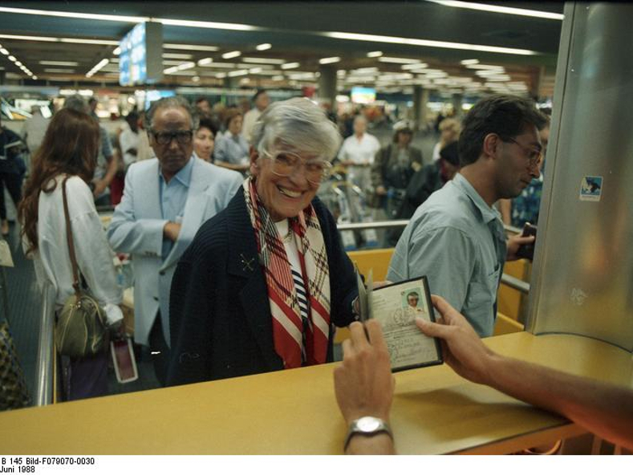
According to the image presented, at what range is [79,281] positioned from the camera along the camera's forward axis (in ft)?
7.52

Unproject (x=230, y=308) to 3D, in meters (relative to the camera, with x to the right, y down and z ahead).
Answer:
(-0.25, 0.21, 1.47)

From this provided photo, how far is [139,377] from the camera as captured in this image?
337 centimetres

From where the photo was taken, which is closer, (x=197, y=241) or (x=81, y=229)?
(x=197, y=241)

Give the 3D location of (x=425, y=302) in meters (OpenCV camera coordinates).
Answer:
(0.21, 0.13, 1.00)

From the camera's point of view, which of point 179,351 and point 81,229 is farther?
point 81,229

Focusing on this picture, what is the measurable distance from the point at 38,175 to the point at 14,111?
386 mm

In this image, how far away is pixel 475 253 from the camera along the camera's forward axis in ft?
5.30

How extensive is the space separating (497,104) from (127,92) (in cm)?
430

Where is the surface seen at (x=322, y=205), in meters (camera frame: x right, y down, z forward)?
(0.02, -0.11, 1.75)

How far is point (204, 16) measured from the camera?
664cm

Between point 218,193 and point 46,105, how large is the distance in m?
1.07

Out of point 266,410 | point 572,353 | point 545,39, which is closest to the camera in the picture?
point 266,410

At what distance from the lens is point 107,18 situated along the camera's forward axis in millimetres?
3285

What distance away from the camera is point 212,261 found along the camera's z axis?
4.73 ft

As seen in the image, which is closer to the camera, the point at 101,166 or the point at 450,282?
the point at 450,282

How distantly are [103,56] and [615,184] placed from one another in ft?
12.5

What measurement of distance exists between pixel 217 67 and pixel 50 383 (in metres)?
16.0

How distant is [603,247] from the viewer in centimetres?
129

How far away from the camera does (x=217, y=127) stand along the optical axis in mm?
4548

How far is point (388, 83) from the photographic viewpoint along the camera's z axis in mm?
25045

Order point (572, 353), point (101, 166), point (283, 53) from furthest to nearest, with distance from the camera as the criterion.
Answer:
1. point (283, 53)
2. point (101, 166)
3. point (572, 353)

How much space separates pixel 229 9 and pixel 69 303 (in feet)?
17.2
